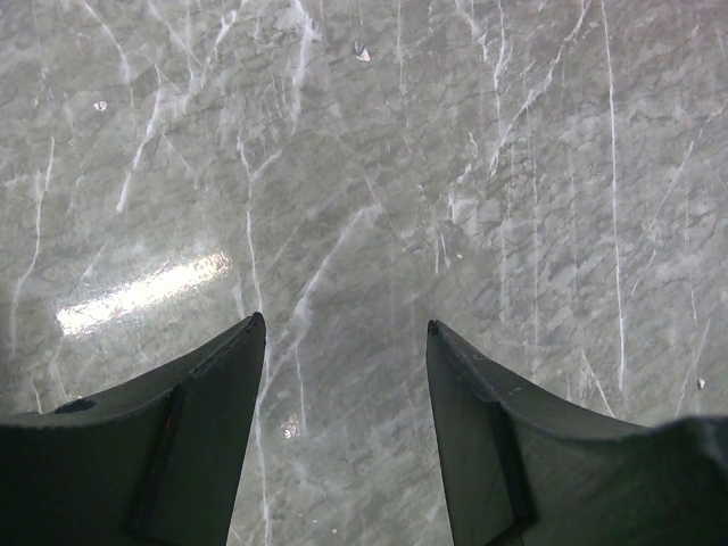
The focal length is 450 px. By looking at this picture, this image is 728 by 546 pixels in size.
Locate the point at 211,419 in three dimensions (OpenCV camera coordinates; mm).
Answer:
(-34, 32, 99)

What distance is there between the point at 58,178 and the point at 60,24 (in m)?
0.096

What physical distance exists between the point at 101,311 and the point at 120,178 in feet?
0.272

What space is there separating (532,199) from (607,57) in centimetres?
14.5

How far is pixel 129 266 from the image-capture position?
27.4 centimetres

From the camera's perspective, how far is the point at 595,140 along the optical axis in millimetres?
359

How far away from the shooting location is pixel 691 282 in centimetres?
37.5

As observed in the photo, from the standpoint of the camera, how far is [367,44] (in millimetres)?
317

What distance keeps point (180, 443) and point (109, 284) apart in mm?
225

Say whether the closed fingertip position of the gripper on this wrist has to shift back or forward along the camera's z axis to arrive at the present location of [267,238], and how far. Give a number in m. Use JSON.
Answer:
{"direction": "forward", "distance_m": 0.145}

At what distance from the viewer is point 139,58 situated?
281mm

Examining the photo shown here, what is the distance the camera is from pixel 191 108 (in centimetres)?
28.7

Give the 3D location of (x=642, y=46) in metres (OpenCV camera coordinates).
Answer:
(0.239, -0.196, 0.375)

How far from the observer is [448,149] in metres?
0.327

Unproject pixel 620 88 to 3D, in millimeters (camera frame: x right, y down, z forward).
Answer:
(215, -157, 368)

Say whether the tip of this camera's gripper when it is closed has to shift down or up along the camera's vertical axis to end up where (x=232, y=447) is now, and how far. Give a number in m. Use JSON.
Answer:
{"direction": "down", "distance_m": 0.028}

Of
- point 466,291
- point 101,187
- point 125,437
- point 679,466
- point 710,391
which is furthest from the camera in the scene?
point 710,391

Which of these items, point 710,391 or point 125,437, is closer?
point 125,437

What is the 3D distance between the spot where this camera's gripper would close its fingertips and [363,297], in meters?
0.158

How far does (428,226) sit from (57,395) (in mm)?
259

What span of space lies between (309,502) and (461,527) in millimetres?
219

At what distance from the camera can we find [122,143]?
0.276m

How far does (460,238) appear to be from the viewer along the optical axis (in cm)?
32.6

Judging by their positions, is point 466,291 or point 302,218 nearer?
point 302,218

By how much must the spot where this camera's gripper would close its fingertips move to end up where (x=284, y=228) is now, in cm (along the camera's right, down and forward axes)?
(-4.6, -5.0, 14.8)

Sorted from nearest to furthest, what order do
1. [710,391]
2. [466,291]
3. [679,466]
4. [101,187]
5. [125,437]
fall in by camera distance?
[679,466] → [125,437] → [101,187] → [466,291] → [710,391]

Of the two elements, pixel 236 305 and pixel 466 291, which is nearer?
pixel 236 305
